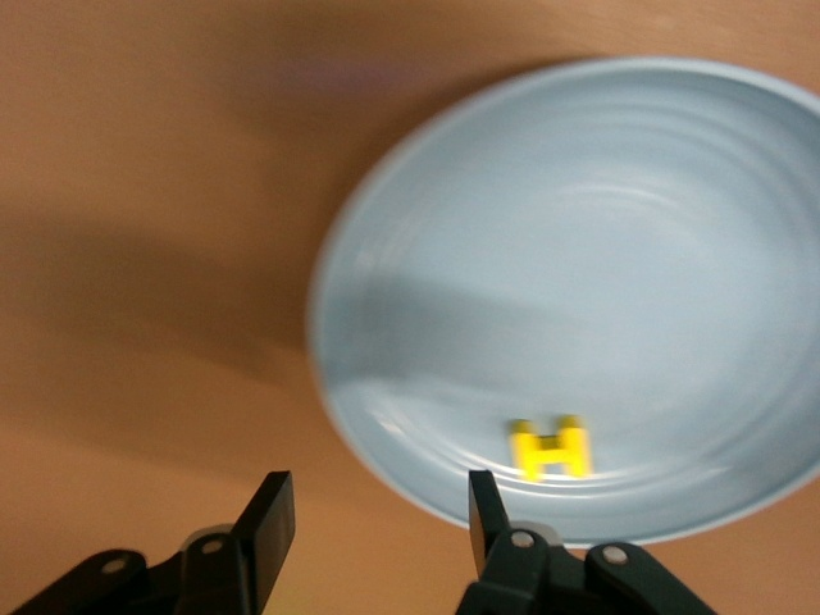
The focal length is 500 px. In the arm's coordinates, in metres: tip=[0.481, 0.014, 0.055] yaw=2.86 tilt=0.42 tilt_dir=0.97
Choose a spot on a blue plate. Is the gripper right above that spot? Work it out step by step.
Blue plate: at (587, 244)
Spot straight below the gripper: (402, 392)
Gap right in the picture: about 0.066 m
Gap up in the picture: about 0.067 m
Picture right, in the arm's axes = (cos(yaw), sin(yaw)) = (cos(2.86), sin(2.86)) = (-0.961, 0.278)
Picture up, in the arm's axes = (-sin(yaw), cos(yaw)) = (-0.278, -0.961)
Move = gap right * picture right + gap up * picture up = 0.066 * (-0.961, 0.278) + 0.067 * (-0.278, -0.961) = (-0.082, -0.046) m
Target = tip + move = (0.481, 0.014) + (-0.082, -0.046) = (0.399, -0.032) m
Length of the move = sqrt((-0.082)^2 + (-0.046)^2) = 0.094 m
Lined up (within 0.02 m)? 0.094 >= 0.02, so no
